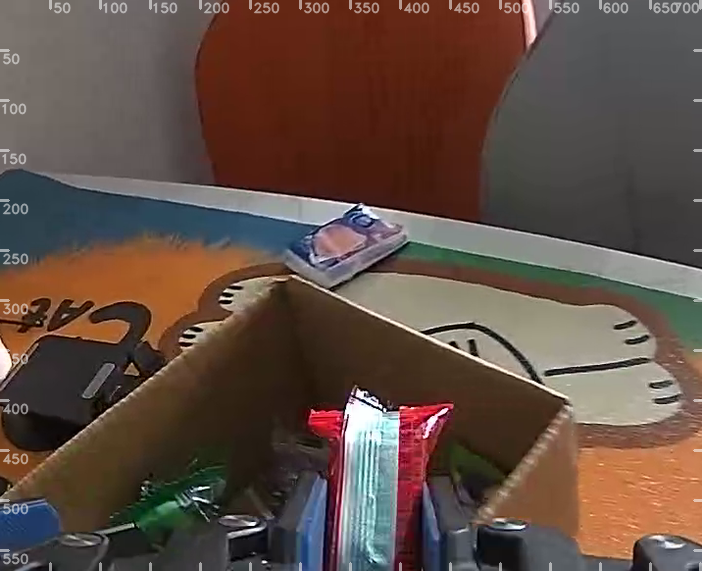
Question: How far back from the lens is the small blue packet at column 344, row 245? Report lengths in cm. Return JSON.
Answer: {"answer_cm": 49.6}

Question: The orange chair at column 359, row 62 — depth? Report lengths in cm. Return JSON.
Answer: {"answer_cm": 86.0}

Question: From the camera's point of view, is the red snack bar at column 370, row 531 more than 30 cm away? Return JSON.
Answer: {"answer": false}

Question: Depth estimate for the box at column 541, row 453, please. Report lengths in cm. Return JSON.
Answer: {"answer_cm": 22.5}

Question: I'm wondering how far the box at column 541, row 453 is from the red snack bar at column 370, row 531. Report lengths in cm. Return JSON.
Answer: {"answer_cm": 12.1}

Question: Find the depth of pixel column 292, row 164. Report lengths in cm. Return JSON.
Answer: {"answer_cm": 93.7}

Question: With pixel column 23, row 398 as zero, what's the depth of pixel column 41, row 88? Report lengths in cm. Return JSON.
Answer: {"answer_cm": 40.6}

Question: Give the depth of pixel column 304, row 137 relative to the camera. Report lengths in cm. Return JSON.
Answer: {"answer_cm": 92.3}

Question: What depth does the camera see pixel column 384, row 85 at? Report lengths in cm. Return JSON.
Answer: {"answer_cm": 85.4}

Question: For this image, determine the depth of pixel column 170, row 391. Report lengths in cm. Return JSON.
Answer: {"answer_cm": 29.9}

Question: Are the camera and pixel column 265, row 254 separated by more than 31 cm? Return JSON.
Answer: {"answer": true}

